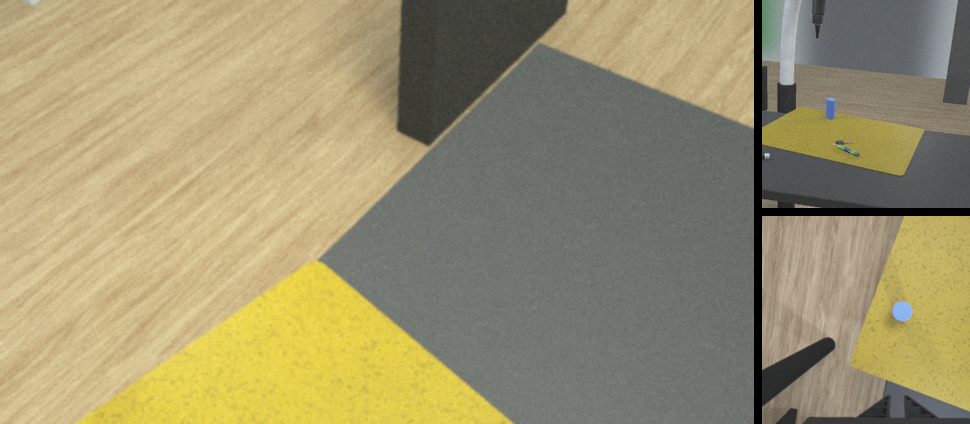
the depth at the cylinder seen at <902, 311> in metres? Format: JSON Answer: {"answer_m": 0.365}
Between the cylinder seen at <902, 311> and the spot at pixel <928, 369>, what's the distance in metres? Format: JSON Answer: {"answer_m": 0.165}
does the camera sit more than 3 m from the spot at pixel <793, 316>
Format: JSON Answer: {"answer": false}
